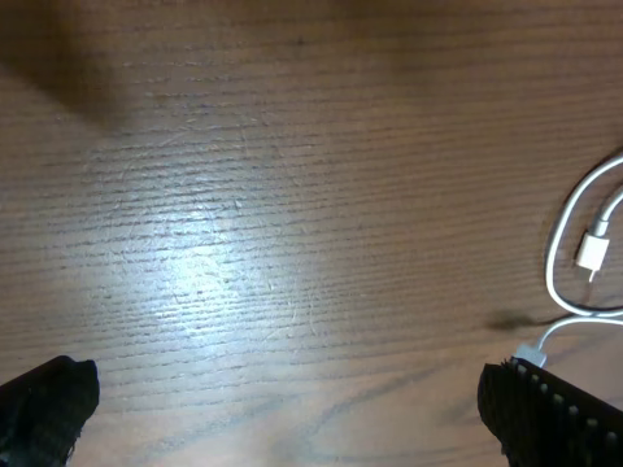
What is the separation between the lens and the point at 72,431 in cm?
9.0

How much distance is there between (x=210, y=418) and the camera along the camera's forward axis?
0.668 ft

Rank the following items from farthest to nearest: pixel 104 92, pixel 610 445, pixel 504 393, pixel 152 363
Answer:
pixel 152 363 → pixel 104 92 → pixel 504 393 → pixel 610 445

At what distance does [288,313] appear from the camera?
0.185 metres

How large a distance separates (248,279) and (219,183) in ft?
0.142

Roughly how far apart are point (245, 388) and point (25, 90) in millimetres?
151

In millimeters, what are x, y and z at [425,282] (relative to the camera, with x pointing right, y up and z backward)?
(52, -22, -197)

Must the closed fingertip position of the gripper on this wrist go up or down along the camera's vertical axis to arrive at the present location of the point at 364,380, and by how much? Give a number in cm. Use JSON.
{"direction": "down", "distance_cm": 4.2}

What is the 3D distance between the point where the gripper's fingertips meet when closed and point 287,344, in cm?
10.0

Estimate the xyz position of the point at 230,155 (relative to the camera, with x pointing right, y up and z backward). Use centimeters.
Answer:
(-2.8, 2.7, -14.6)

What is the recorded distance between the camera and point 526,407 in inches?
3.43

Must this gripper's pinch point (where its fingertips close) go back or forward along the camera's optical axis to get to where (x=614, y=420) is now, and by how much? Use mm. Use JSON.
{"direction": "back", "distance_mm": 26}

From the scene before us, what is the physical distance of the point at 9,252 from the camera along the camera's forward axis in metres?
0.142

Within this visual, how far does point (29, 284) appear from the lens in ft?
0.487

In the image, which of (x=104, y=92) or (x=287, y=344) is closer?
(x=104, y=92)

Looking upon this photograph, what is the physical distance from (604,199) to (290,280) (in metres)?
0.152

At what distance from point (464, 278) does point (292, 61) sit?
0.128m

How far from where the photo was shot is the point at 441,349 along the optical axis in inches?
8.76

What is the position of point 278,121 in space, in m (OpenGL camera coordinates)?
(-0.012, 0.039, -0.145)

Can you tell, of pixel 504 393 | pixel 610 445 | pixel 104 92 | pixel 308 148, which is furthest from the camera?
pixel 308 148

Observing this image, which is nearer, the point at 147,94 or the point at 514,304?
the point at 147,94

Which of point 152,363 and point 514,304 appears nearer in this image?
point 152,363

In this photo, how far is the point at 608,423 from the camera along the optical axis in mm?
68

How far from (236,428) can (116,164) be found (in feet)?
0.476

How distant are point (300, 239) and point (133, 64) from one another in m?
0.086

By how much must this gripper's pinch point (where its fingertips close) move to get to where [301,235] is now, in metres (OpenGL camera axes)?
(0.002, 0.033, -0.074)

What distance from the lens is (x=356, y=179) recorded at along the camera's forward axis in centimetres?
16.3
